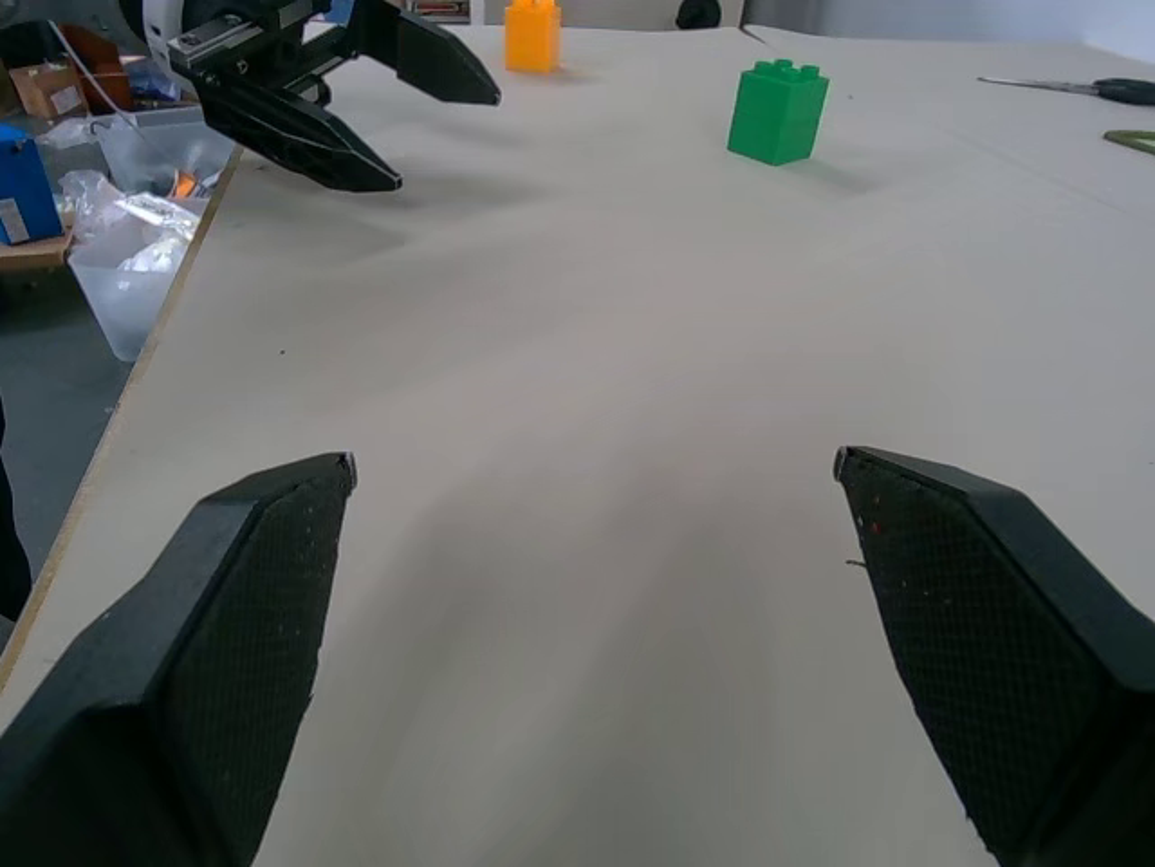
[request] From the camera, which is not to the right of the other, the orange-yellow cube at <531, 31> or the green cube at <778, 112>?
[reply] the orange-yellow cube
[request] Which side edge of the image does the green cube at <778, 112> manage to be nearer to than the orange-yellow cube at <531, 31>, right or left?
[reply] right
